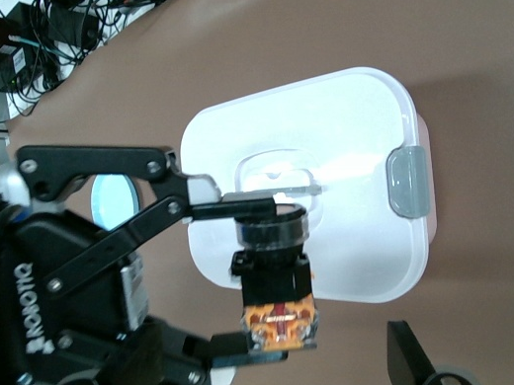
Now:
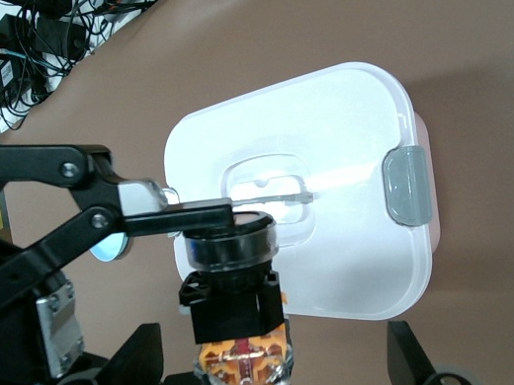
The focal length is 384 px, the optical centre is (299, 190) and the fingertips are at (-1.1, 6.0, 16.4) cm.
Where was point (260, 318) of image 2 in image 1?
[295, 288]
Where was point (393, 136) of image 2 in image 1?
[397, 136]
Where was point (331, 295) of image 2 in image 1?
[336, 279]
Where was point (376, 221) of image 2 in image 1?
[378, 213]
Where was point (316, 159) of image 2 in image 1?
[325, 154]
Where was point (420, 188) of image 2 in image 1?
[420, 184]
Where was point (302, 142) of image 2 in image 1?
[313, 139]
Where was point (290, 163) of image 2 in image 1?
[300, 157]
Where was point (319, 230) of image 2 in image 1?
[327, 220]
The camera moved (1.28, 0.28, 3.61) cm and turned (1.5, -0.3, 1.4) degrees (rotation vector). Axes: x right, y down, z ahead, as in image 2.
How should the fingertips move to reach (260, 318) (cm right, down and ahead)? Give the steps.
In image 1: (295, 288)
Lens distortion: small
With the camera's turn undone = (295, 288) rotated by (-1.5, 0.3, -1.4) degrees = (300, 299)
Shift in x = 300 − 260 = 40 px
Pixels from centre = 300 − 299 = 1 px
Depth = (focal length × move right − pixels from centre × move ahead) ÷ shift = (384 × 1.28 − 1 × 3.61) ÷ 40 = (491.52 − 3.61) ÷ 40 = 487.91 ÷ 40 = 12.2 cm
Right of the camera = (x − centre x) × depth ÷ focal length = (260 − 299) × 12.2 ÷ 384 = -1.2 cm
Down from the camera = (y − centre y) × depth ÷ focal length = (318 − 190) × 12.2 ÷ 384 = 4.1 cm
Offset = (right, down, depth) − fingertips = (-1.2, 4.1, 12.2) − (-1.1, 6.0, 16.4) = (-0.1, -1.9, -4.2) cm
Between the fingers? no
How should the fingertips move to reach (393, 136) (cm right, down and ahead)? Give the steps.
In image 1: (397, 136)
Lens distortion: small
With the camera's turn undone = (397, 136) rotated by (-1.5, 0.3, -1.4) degrees = (398, 144)
Shift in y = 144 − 136 = 8 px, too small to triangulate
Depth ≈ 31.9 cm
Right of the camera = (x − centre x) × depth ÷ focal length = (393 − 299) × 31.9 ÷ 384 = 7.8 cm
Down from the camera = (y − centre y) × depth ÷ focal length = (136 − 190) × 31.9 ÷ 384 = -4.5 cm
Offset = (right, down, depth) − fingertips = (7.8, -4.5, 31.9) − (-1.1, 6.0, 16.4) = (8.9, -10.5, 15.5) cm
Between the fingers? no
